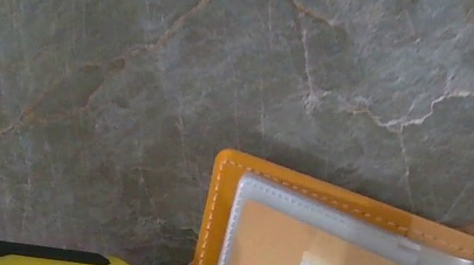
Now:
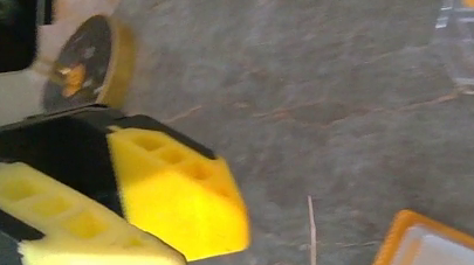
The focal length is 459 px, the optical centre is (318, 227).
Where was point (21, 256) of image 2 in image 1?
moved
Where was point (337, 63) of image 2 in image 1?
[67, 8]
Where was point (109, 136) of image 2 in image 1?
moved
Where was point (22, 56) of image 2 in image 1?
moved
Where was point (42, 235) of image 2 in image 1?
moved
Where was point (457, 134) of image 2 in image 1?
[249, 39]
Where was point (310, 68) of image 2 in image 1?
[39, 32]
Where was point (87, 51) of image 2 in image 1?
out of view
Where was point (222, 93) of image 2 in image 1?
out of view
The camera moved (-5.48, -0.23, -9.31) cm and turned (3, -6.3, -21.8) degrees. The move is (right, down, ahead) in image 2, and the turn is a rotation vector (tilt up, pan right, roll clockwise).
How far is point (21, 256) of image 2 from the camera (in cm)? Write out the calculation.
In image 1: it moved, so can't triangulate
Estimated depth ≈ 11.1 cm
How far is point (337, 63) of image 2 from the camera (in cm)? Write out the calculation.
In image 1: (67, 8)
Lens distortion: small
Corrected for the turn = (67, 8) rotated by (-3, 6.3, 21.8) degrees = (220, -18)
Parallax in x = 220 − 337 = -117 px
Pixels from centre = 220 − 318 = -98 px
Depth = (focal length × move right − pixels from centre × move ahead) / parallax = (459 × (-5.48) − (-98) × (-9.31)) / (-117) = (-2515.32 − 912.38) / (-117) = -3427.7 / (-117) = 29.3 cm
